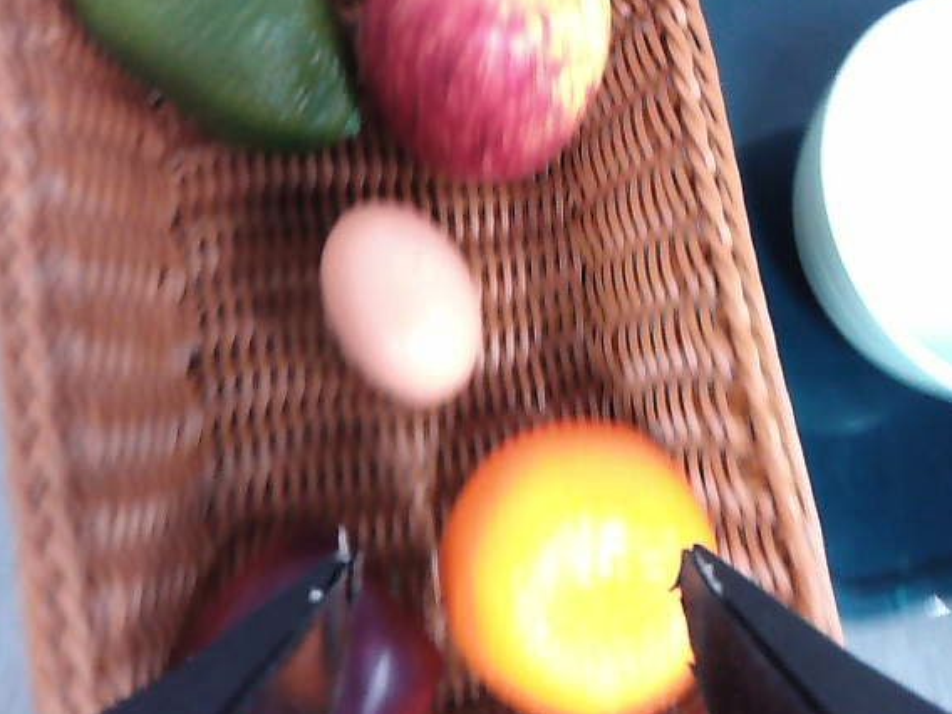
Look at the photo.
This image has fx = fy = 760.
> How far does the camera sit from the basket (millimeters)? Reply in plain English.
227 millimetres or so.
> From this vantage point, how far off is the egg (millimeters)? Reply in plain English.
The camera is 211 millimetres from the egg.
> Find the true width of the egg. Use millimeters. Reply in plain English.
I'd say 42 millimetres.
